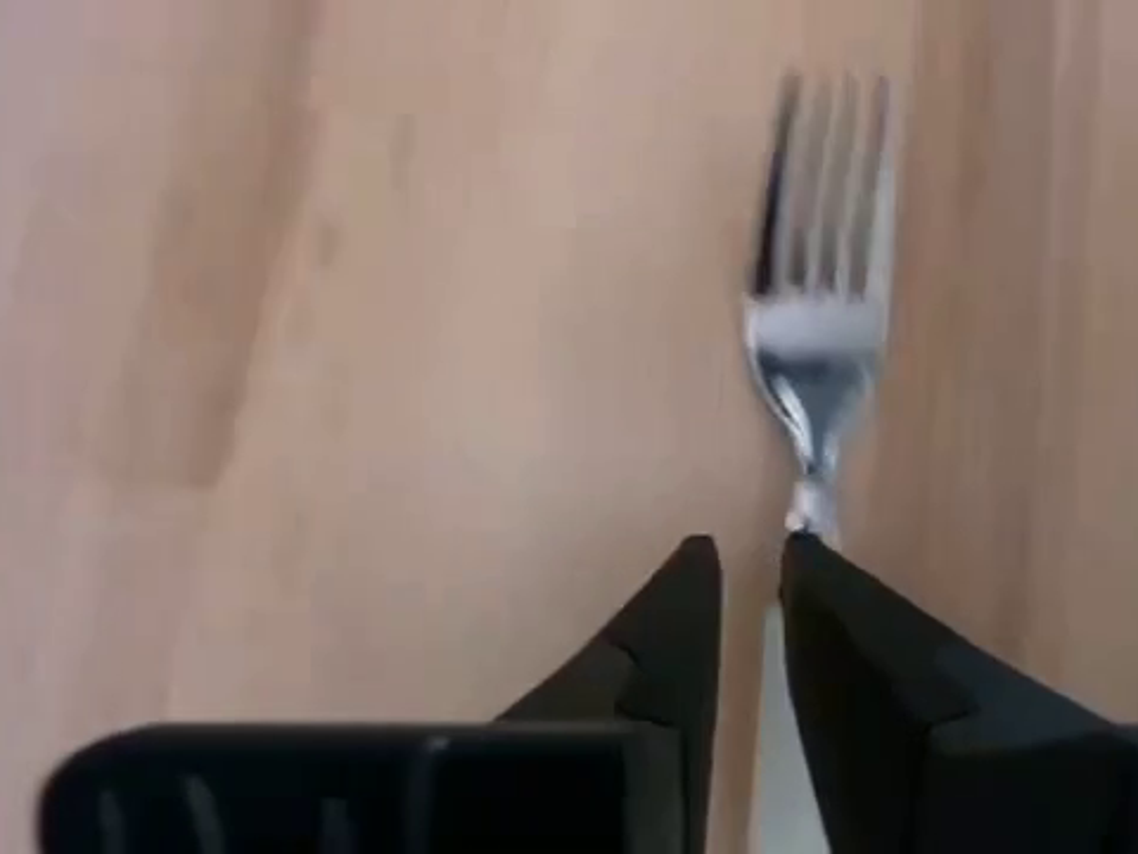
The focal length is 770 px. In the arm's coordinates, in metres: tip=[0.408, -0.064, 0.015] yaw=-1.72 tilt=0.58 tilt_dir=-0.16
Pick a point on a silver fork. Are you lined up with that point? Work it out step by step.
Silver fork: at (816, 262)
Spot straight below the gripper: (747, 567)
Error right in the picture ≈ 0.012 m
Error up in the picture ≈ 0.051 m
Picture right, in the arm's axes = (cos(yaw), sin(yaw)) = (cos(-1.72), sin(-1.72)) = (-0.149, -0.989)
Picture up, in the arm's axes = (-sin(yaw), cos(yaw)) = (0.989, -0.149)
Move = error right × picture right + error up × picture up = 0.012 × (-0.149, -0.989) + 0.051 × (0.989, -0.149) = (0.049, -0.019) m
New position = tip + move = (0.408, -0.064) + (0.049, -0.019) = (0.457, -0.083) m
Distance to move = √(0.049² + (-0.019)²) = 0.053 m
Lined up (within 0.02 m)? 0.053 ≥ 0.02, so no
